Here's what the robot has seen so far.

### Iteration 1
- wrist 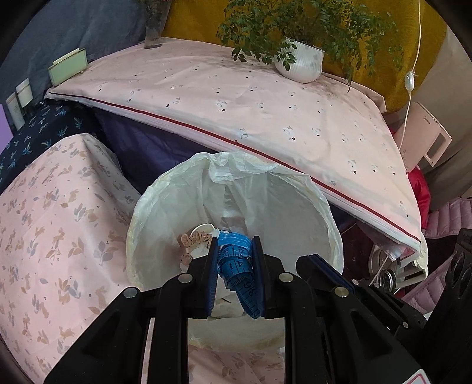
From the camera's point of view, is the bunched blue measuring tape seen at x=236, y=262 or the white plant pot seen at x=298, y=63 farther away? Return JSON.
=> {"result": "white plant pot"}
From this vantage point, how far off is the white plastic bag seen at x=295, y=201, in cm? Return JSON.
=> {"result_cm": 26.2}
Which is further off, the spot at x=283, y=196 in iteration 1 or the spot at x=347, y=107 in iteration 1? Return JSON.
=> {"result": "spot at x=347, y=107 in iteration 1"}
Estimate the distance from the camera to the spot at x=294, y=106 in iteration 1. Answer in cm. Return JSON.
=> {"result_cm": 35.3}

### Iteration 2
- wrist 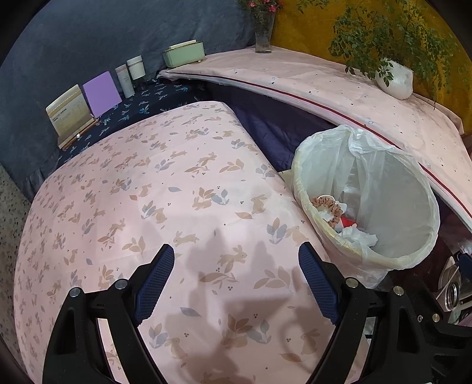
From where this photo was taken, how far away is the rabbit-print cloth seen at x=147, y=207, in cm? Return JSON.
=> {"result_cm": 22.2}
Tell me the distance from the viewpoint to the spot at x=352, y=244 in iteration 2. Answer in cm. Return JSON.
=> {"result_cm": 14.9}
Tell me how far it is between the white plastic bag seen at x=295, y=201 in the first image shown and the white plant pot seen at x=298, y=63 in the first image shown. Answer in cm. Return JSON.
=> {"result_cm": 43.4}
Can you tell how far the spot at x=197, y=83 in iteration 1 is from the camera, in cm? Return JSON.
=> {"result_cm": 34.8}
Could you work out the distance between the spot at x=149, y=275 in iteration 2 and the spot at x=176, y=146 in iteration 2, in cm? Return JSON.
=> {"result_cm": 26.2}
